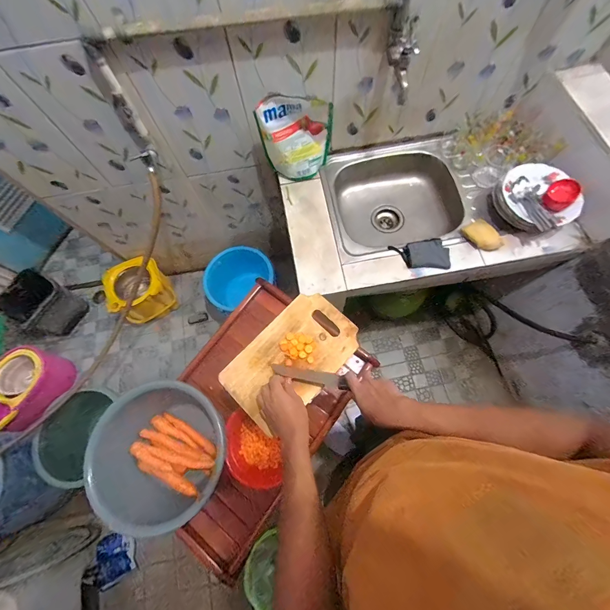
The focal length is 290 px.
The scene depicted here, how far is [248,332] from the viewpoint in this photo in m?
0.890

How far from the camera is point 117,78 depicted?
0.665 metres

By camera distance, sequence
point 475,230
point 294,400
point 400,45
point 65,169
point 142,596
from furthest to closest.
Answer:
point 142,596
point 65,169
point 475,230
point 400,45
point 294,400

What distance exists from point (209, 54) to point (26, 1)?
32.4cm

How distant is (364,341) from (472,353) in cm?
52.8

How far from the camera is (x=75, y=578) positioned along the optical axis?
3.401 ft

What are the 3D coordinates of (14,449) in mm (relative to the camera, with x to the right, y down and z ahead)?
(-998, 497, 1006)

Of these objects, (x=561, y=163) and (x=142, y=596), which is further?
(x=142, y=596)

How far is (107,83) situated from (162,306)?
3.180 ft

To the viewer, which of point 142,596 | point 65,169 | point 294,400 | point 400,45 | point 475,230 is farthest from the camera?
point 142,596

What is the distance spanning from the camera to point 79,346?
1470mm

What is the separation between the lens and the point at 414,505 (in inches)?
11.69

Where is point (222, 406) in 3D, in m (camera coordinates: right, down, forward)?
(-0.227, 0.278, 0.803)

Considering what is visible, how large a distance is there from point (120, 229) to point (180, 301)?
0.476m

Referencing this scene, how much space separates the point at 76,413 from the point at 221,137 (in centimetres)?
122.5

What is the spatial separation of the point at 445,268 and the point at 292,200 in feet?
1.610

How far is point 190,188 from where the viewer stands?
104.6 centimetres

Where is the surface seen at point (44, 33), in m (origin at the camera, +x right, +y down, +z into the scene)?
(-0.524, -0.545, 0.587)

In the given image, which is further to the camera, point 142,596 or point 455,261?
point 142,596

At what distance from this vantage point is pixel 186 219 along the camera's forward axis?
1.202 metres

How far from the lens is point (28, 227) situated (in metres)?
1.525

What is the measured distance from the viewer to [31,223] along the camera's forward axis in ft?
5.022

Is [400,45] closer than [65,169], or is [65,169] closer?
[400,45]
